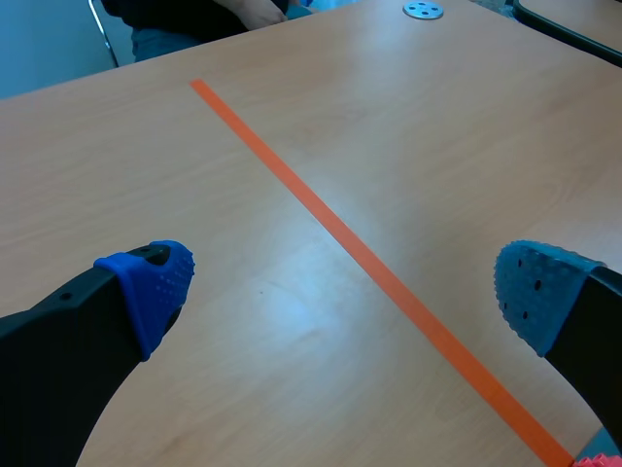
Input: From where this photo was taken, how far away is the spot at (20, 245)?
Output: about 14.0 inches
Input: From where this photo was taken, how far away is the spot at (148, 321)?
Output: about 3.7 inches
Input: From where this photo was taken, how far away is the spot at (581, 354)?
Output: about 3.2 inches
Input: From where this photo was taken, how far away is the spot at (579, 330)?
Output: about 3.2 inches
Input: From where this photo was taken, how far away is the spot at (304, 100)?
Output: about 19.6 inches
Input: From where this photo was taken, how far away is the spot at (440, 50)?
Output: about 23.1 inches
